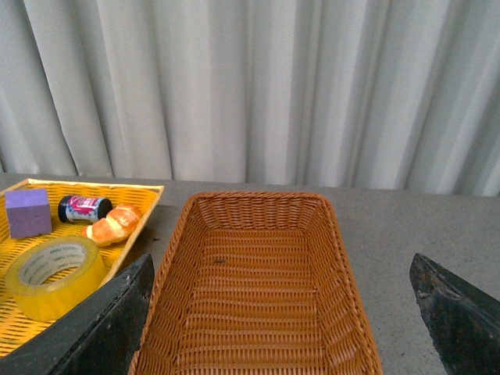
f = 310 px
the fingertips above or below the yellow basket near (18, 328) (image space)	above
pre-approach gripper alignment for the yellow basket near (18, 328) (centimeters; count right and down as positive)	-29.9, 27.2
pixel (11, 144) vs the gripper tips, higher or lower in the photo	higher
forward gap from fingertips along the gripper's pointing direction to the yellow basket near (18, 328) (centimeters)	17.1
